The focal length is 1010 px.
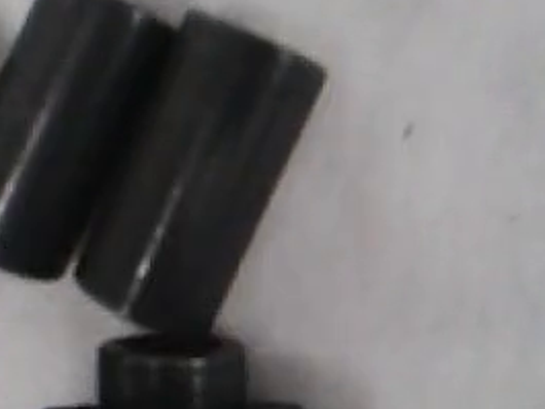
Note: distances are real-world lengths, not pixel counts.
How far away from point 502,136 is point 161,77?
41 mm

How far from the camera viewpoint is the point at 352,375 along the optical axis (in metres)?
0.126

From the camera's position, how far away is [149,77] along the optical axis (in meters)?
0.116

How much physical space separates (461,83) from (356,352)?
0.035 meters

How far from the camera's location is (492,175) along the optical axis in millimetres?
123

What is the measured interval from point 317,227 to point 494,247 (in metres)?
0.021

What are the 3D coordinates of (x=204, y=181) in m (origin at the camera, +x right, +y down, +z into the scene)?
(-0.007, -0.002, 0.110)

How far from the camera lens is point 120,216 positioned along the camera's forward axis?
114 mm

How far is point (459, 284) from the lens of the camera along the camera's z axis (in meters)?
0.124

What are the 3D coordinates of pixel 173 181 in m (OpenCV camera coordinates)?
(-0.011, -0.003, 0.111)

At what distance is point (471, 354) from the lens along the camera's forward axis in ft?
0.406

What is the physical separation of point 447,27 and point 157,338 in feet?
0.164

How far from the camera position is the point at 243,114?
0.108 meters

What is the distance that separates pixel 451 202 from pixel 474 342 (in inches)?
0.66

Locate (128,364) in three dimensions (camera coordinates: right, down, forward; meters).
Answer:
(-0.015, 0.017, 0.108)

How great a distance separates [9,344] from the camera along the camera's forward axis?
133 millimetres

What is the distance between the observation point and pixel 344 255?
4.95 inches
